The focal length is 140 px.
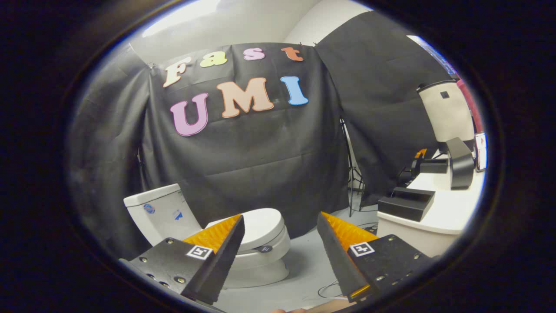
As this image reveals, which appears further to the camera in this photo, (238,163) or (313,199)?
(313,199)

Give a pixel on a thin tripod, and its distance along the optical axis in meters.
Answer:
[353, 175], 1.141 meters

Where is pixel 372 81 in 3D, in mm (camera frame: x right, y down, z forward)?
(713, -726, 774)

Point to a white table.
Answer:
(438,213)

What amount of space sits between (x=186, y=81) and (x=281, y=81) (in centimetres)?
79.1

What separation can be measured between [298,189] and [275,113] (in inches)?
24.88

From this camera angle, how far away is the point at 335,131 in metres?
1.060

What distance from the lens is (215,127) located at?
847 millimetres

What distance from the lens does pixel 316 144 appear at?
983 millimetres

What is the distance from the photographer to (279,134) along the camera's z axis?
94.6cm

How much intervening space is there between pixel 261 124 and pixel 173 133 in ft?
2.125

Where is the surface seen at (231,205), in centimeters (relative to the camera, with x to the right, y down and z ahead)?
(-32.5, 32.2, 85.0)

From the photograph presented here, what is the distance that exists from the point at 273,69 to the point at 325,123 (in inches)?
26.81

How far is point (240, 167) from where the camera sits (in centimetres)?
87.7

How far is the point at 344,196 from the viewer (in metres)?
1.107

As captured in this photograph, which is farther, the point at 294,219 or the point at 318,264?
the point at 294,219

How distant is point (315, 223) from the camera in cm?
100.1

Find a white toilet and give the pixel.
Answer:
(256, 256)

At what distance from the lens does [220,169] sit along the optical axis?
84.9 cm

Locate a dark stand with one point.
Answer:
(461, 163)

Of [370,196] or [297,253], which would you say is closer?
[297,253]
